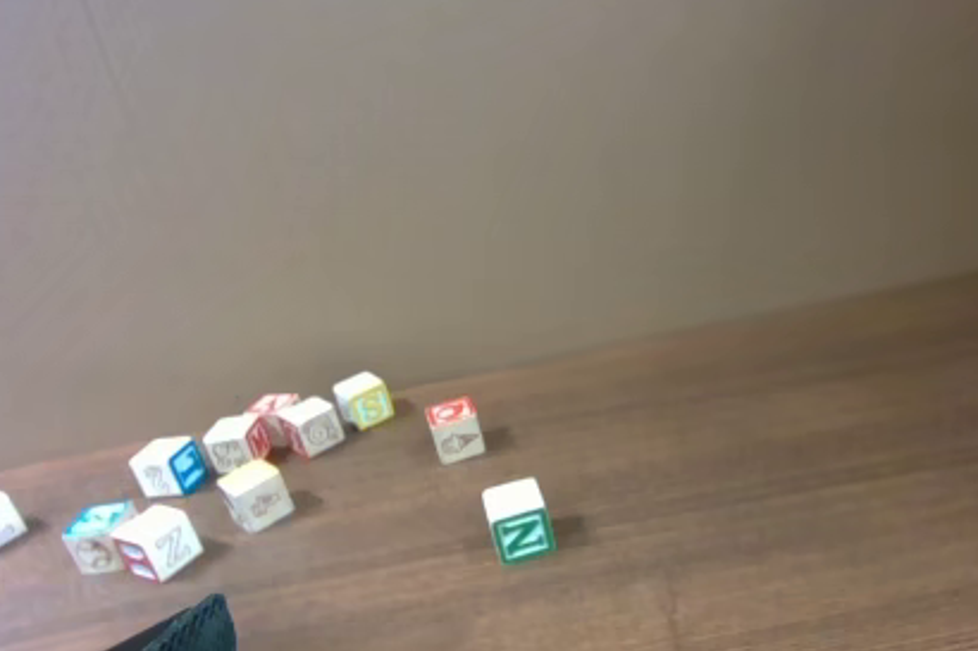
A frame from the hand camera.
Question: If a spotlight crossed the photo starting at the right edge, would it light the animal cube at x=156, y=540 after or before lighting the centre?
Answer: After

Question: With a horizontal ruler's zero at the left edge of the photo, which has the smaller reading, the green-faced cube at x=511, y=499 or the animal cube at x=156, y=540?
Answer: The animal cube

